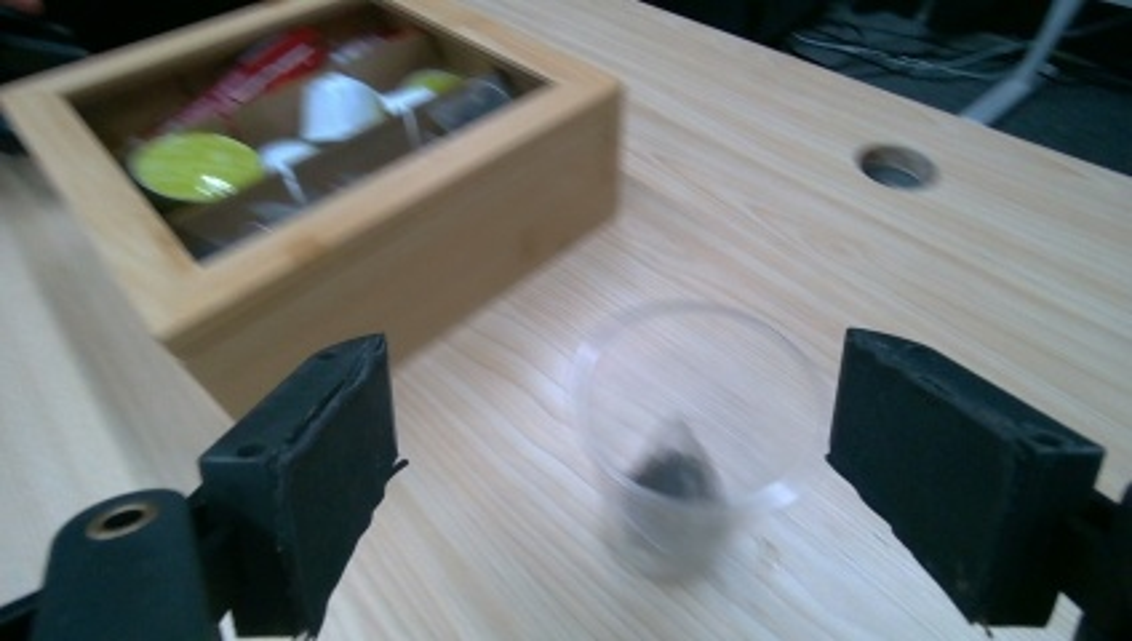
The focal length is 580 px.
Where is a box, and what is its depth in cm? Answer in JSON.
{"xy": [409, 244], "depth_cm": 24.6}
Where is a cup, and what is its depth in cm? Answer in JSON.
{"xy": [700, 401], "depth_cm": 22.8}
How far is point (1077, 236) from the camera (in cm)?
33.1
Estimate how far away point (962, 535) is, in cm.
7.0
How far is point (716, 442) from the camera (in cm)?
23.0
